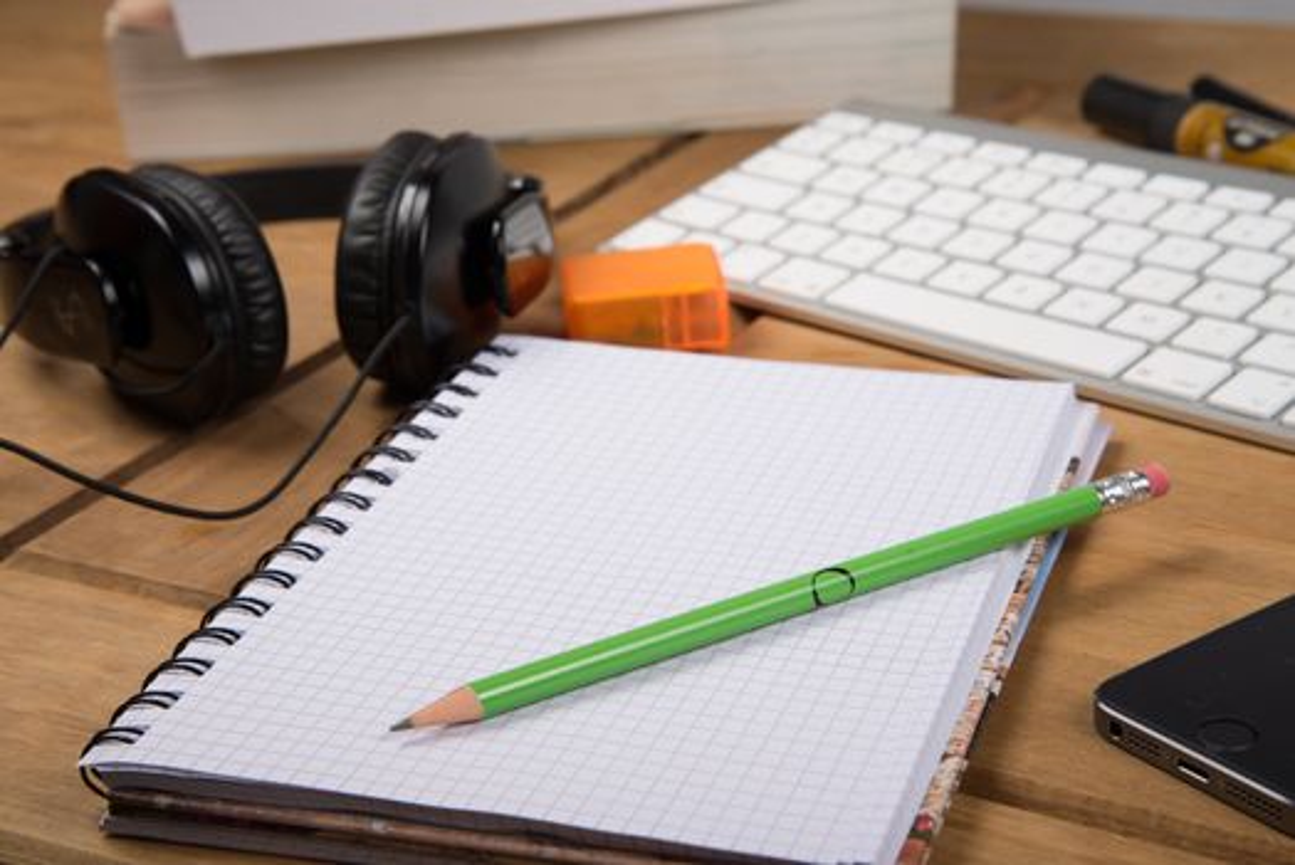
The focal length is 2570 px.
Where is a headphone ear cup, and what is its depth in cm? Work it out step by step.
Position in the image: (371, 245)
Opposite edges: (352, 359), (396, 134)
Size in pixels = sqrt((396 - 352)^2 + (359 - 134)^2) = 229 px
Actual size ≈ 6.1 cm
Depth = focal length * actual size / size in pixels = 2570 * 6.1 / 229 = 68.5 cm
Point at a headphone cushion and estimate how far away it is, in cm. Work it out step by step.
Position in the image: (245, 270)
Opposite edges: (191, 171), (278, 376)
Size in pixels = sqrt((278 - 191)^2 + (376 - 171)^2) = 223 px
Actual size ≈ 5.9 cm
Depth = focal length * actual size / size in pixels = 2570 * 5.9 / 223 = 68.0 cm
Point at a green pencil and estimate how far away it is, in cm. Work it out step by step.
Position in the image: (784, 599)
Opposite edges: (399, 725), (1162, 473)
Size in pixels = sqrt((1162 - 399)^2 + (725 - 473)^2) = 804 px
Actual size ≈ 18.2 cm
Depth = focal length * actual size / size in pixels = 2570 * 18.2 / 804 = 58.2 cm
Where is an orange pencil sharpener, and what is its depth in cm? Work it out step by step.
Position in the image: (648, 297)
Opposite edges: (562, 292), (727, 302)
Size in pixels = sqrt((727 - 562)^2 + (302 - 292)^2) = 165 px
Actual size ≈ 4.7 cm
Depth = focal length * actual size / size in pixels = 2570 * 4.7 / 165 = 73.2 cm
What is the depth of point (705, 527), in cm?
62.4
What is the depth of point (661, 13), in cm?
88.4
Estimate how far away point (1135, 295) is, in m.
0.717
